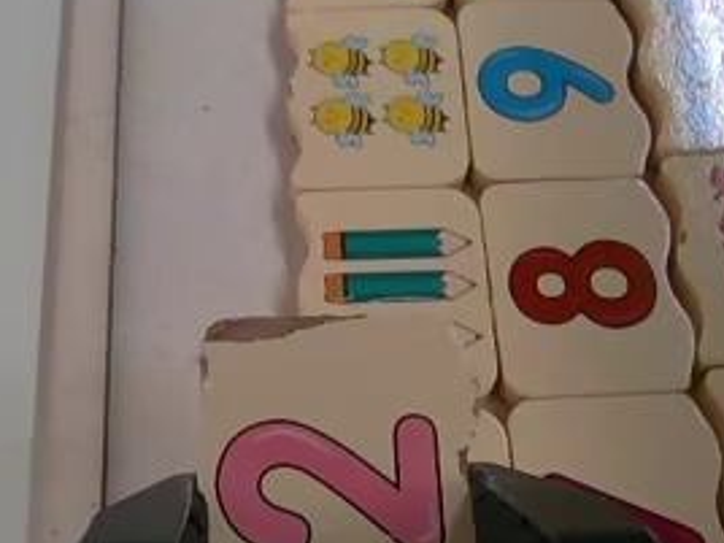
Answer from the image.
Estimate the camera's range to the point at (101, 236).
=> around 16 cm
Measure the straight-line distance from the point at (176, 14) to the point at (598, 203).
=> around 8 cm
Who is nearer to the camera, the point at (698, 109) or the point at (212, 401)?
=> the point at (212, 401)
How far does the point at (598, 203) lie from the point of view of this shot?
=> around 17 cm
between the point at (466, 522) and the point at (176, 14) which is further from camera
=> the point at (176, 14)
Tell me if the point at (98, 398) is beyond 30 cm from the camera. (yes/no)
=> no
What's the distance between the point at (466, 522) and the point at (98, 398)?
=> around 7 cm
